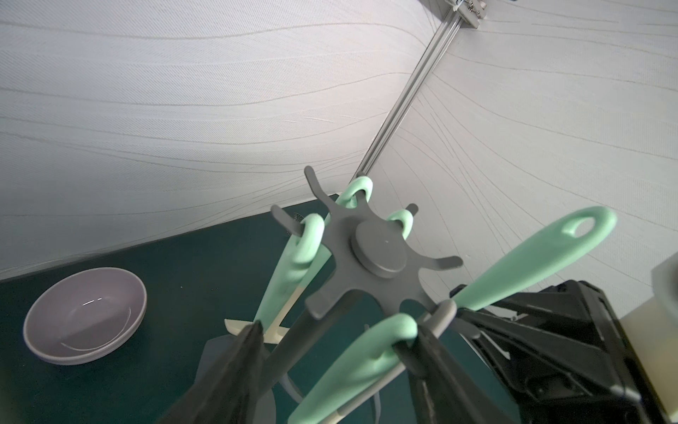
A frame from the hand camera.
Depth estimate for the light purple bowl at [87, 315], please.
336 mm
